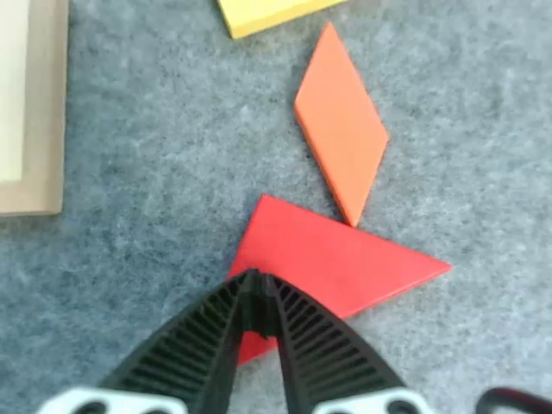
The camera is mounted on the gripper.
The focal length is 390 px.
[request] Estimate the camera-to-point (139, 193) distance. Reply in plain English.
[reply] Point (139, 193) sits about 140 millimeters away.
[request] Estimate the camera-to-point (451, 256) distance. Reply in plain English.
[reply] Point (451, 256) sits about 139 millimeters away.
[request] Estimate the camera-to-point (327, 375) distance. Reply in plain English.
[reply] Point (327, 375) sits about 82 millimeters away.
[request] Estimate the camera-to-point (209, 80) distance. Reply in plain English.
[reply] Point (209, 80) sits about 147 millimeters away.
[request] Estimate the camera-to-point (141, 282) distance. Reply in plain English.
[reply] Point (141, 282) sits about 135 millimeters away.
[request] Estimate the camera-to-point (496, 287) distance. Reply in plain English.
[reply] Point (496, 287) sits about 138 millimeters away.
